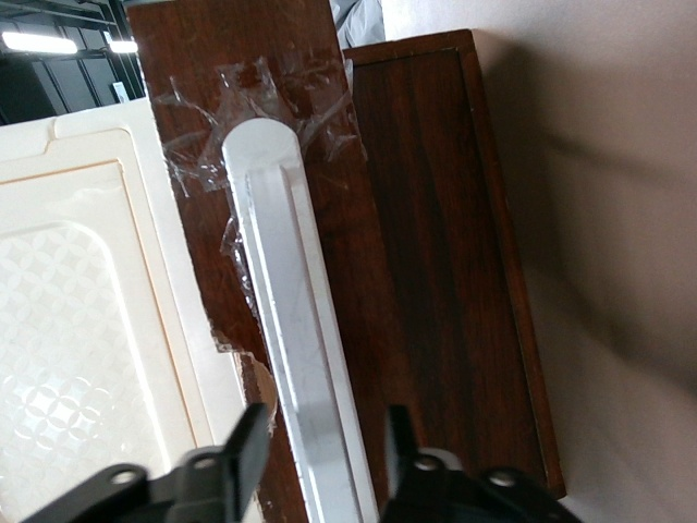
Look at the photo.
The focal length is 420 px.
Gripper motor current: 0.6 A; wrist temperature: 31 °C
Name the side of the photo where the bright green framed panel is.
Left, but it's cream, not green.
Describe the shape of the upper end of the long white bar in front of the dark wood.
The upper end of the bar is rounded.
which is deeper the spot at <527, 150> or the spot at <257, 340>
the spot at <527, 150>
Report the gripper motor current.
The gripper motor current is 0.6 A.
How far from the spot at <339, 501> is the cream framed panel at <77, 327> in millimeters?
222 millimetres
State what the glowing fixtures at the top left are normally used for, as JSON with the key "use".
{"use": "lighting a room"}
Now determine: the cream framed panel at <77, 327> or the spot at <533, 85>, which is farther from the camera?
the cream framed panel at <77, 327>
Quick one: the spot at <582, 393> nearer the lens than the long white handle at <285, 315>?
nope
